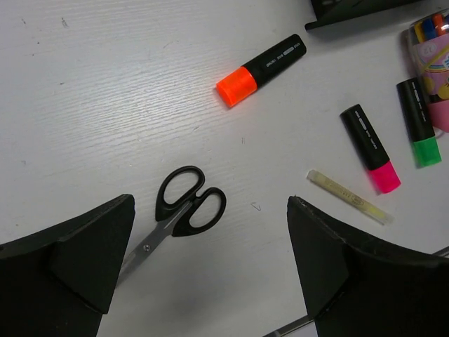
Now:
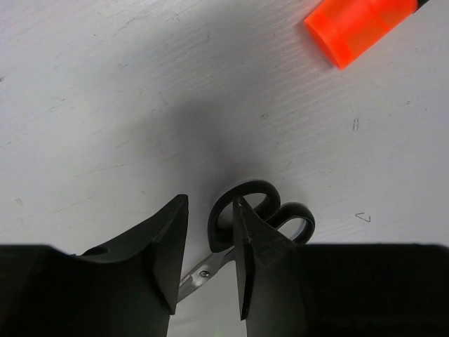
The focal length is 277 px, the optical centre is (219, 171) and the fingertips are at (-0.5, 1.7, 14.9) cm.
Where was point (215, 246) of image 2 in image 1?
[161, 215]
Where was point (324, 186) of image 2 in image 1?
[230, 178]
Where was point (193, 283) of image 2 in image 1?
[136, 259]
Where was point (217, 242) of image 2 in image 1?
[161, 210]
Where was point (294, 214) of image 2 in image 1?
[214, 192]
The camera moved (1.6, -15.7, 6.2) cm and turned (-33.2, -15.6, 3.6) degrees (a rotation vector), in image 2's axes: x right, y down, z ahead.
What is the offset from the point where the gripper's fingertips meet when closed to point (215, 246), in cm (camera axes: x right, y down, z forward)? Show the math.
Match in image 1: (161, 215)
Lens distortion: small
With the camera's turn undone = (161, 215) rotated by (33.2, 15.6, -3.6) degrees = (236, 48)
Disparity in y = 48 − 246 = -198 px
Pixels from centre = 48 − 171 = -123 px
Depth = (focal length × move down − pixels from centre × move ahead) / disparity = (277 × (-15.7) − (-123) × 6.2) / (-198) = (-4348.9 − (-762.6)) / (-198) = -3586.3 / (-198) = 18.1 cm
Right of the camera = (x − centre x) × depth / focal length = (215 − 219) × 18.1 / 277 = -0.3 cm
Down from the camera = (y − centre y) × depth / focal length = (246 − 171) × 18.1 / 277 = 4.9 cm
Offset = (right, down, depth) − fingertips = (-0.3, 4.9, 18.1) − (-0.5, 1.7, 14.9) = (0.2, 3.2, 3.2) cm
Between the fingers? no
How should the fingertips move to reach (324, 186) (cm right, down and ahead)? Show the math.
Match in image 1: (230, 178)
Lens distortion: small
With the camera's turn undone = (230, 178) rotated by (33.2, 15.6, -3.6) degrees = (315, -10)
Disparity in y = -10 − 186 = -196 px
Pixels from centre = -10 − 171 = -181 px
Depth = (focal length × move down − pixels from centre × move ahead) / disparity = (277 × (-15.7) − (-181) × 6.2) / (-196) = (-4348.9 − (-1122.2)) / (-196) = -3226.7 / (-196) = 16.5 cm
Right of the camera = (x − centre x) × depth / focal length = (324 − 219) × 16.5 / 277 = 6.3 cm
Down from the camera = (y − centre y) × depth / focal length = (186 − 171) × 16.5 / 277 = 0.9 cm
Offset = (right, down, depth) − fingertips = (6.3, 0.9, 16.5) − (-0.5, 1.7, 14.9) = (6.8, -0.8, 1.6) cm
Between the fingers? no
